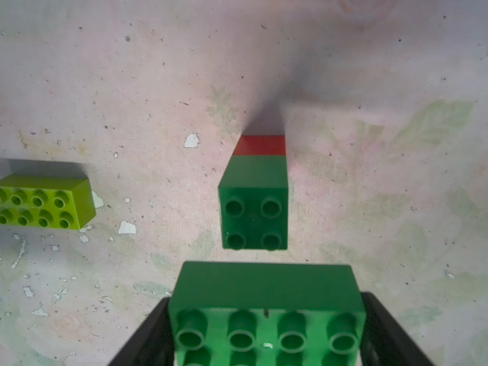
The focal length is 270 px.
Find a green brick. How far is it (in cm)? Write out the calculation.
Position in the image: (258, 318)
Endpoints: (170, 320), (364, 324)
Size in the image = √((364 − 170)² + (324 − 320)²) = 194 px
True size ≈ 6.0 cm
Distance = focal length × true size ÷ size in the image = 270 × 6.0 ÷ 194 = 8.4 cm
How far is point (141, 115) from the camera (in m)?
0.19
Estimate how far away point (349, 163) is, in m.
0.20
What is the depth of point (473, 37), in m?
0.16
